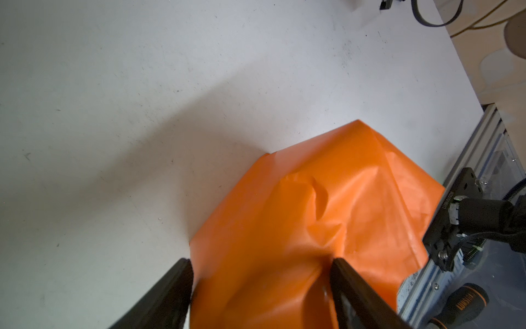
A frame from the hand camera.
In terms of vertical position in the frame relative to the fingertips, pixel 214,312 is further down.
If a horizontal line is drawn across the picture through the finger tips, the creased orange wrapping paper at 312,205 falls above it.
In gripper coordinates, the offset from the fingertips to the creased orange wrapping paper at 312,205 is 2 centimeters right, 3 centimeters up and 1 centimeter forward.
